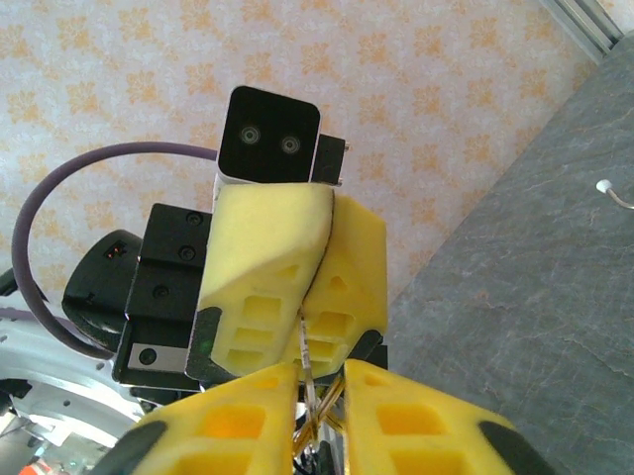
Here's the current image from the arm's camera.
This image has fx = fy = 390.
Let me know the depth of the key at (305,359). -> Looks like 9.8 cm.
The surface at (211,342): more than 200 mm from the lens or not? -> no
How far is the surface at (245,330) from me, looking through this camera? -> Depth: 10.2 cm.
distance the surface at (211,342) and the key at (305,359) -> Looks like 2.6 cm.
